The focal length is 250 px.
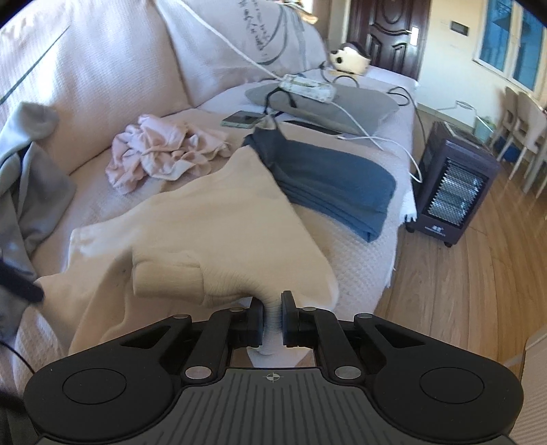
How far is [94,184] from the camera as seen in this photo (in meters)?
0.41

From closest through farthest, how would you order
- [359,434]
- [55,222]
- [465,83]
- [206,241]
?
[359,434]
[206,241]
[55,222]
[465,83]

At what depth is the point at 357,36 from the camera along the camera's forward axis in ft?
8.32

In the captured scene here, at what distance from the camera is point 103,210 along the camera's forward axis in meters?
0.38

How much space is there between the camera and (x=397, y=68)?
8.573 feet

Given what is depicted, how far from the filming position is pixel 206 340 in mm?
72

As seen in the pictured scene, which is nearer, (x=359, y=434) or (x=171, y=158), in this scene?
(x=359, y=434)

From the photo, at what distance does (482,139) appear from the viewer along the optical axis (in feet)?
7.27

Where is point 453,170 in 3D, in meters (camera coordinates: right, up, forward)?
(0.616, 0.231, 0.704)

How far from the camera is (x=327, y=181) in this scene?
1.215ft

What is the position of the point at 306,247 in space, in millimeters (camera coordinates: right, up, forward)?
(34, -11, 282)

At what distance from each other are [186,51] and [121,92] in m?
0.29

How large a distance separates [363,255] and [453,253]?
84.0 cm

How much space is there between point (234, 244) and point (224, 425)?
0.779 ft

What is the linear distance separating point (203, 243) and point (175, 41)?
2.362 feet

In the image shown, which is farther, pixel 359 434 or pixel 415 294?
pixel 415 294

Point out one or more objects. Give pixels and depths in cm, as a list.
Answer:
- power strip (308, 87): 58.9 cm
- pale sofa cover (362, 274): 32.0 cm
- heater (455, 192): 74.8 cm
- cream sweater (205, 219): 30.7 cm
- folded blue garment (335, 185): 36.7 cm

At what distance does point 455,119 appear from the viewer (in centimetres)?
247.0
